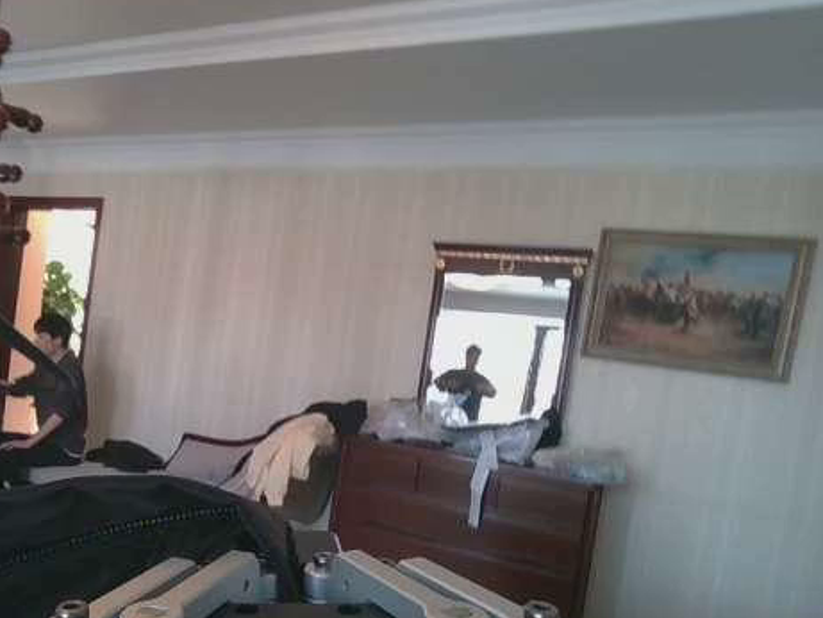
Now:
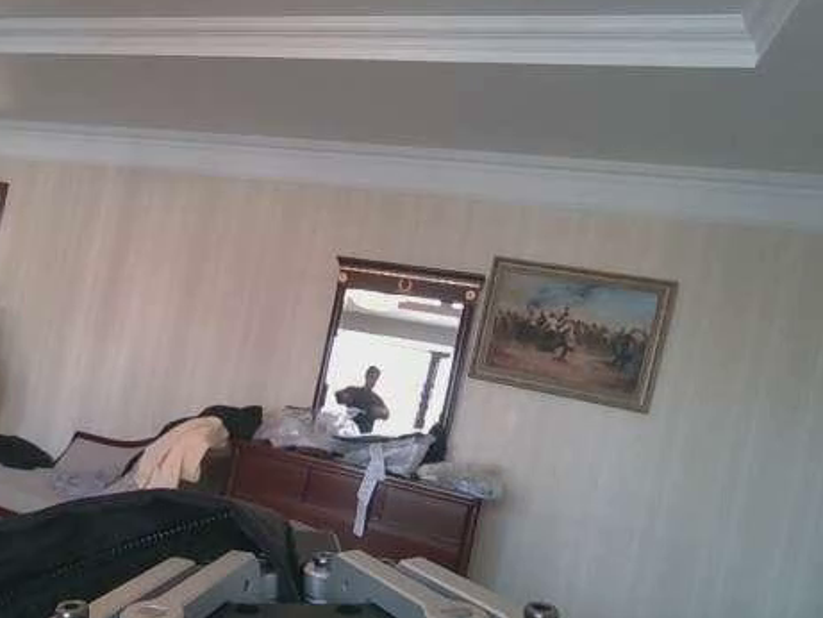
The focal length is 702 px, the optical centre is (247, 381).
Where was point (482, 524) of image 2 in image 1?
[606, 510]
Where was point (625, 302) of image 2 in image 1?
[754, 266]
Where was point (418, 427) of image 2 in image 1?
[528, 410]
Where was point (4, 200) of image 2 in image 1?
[100, 215]
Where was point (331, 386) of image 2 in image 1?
[434, 373]
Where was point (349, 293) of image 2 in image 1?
[448, 278]
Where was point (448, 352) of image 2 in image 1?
[556, 326]
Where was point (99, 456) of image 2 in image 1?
[208, 456]
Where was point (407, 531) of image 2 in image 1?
[524, 520]
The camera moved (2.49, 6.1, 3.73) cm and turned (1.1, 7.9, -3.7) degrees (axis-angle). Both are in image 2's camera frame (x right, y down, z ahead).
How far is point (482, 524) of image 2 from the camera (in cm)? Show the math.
In image 1: (606, 510)
Lens distortion: small
Corrected for the turn = (606, 510) rotated by (-1.1, -7.9, 3.7) degrees = (484, 535)
Parallax in y = 535 - 524 = 11 px
Pixels from centre = 535 - 381 = 154 px
Depth = (focal length × move down - pixels from centre × move ahead) / parallax = (702 × 6.1 - 154 × 3.73) / 11 = (4282.2 - 574.42) / 11 = 3707.78 / 11 = 337.1 cm
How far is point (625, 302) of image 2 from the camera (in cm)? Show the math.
In image 1: (754, 266)
Lens distortion: small
Corrected for the turn = (754, 266) rotated by (-1.1, -7.9, 3.7) degrees = (624, 316)
Parallax in y = 316 - 302 = 14 px
Pixels from centre = 316 - 381 = -65 px
Depth = (focal length × move down - pixels from centre × move ahead) / parallax = (702 × 6.1 - (-65) × 3.73) / 14 = (4282.2 - (-242.45)) / 14 = 4524.65 / 14 = 323.2 cm
